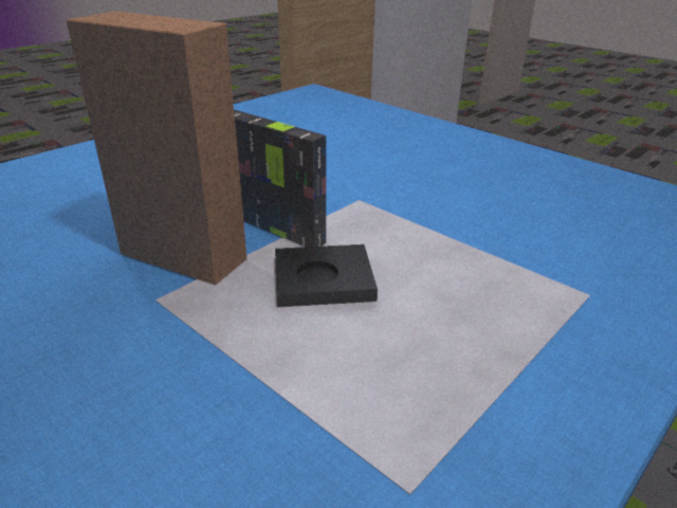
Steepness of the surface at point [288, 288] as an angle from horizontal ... 1 deg
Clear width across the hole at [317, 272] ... 4 cm
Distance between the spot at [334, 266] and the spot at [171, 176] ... 15 cm
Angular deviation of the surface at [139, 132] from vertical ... 0 deg
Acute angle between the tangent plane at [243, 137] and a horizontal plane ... 90 deg
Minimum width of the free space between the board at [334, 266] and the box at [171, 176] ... 3 cm
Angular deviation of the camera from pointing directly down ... 58 deg
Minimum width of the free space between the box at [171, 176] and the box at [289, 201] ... 5 cm
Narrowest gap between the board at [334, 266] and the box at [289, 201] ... 1 cm
